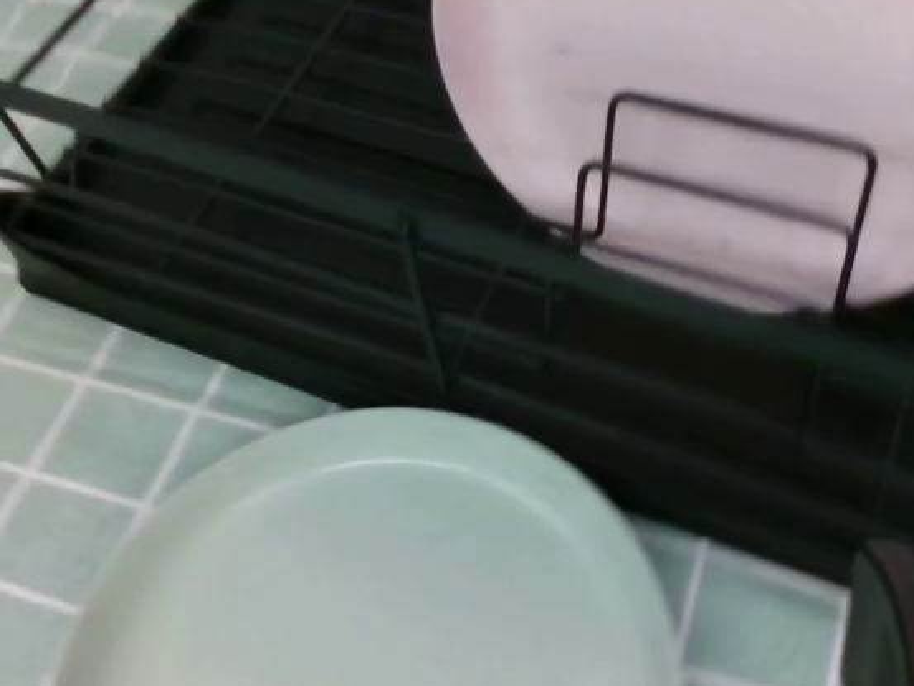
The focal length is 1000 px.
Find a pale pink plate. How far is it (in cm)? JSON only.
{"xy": [752, 85], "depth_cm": 34.8}
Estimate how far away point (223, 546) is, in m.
0.360
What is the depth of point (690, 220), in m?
0.382
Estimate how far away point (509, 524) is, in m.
0.356
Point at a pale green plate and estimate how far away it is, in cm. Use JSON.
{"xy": [356, 581], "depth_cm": 35.5}
